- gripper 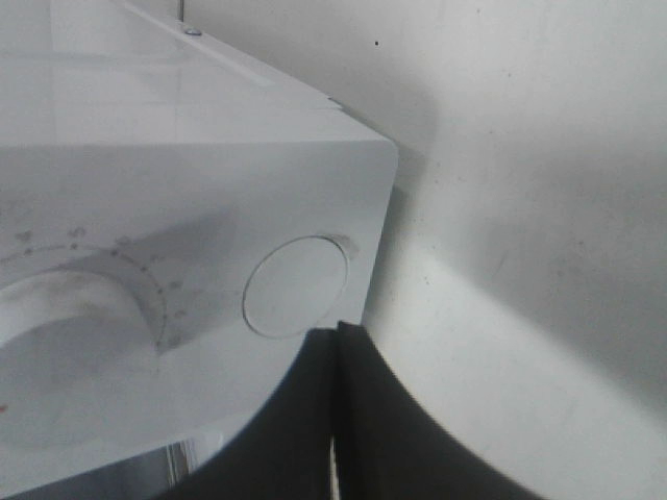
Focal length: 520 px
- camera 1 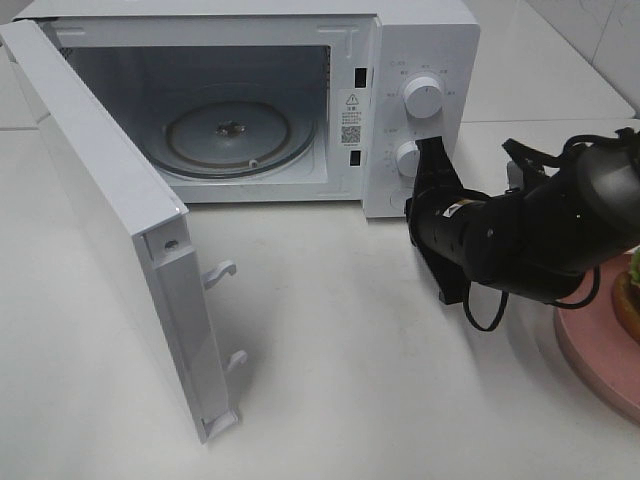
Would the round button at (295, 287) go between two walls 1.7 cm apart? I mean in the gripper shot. No
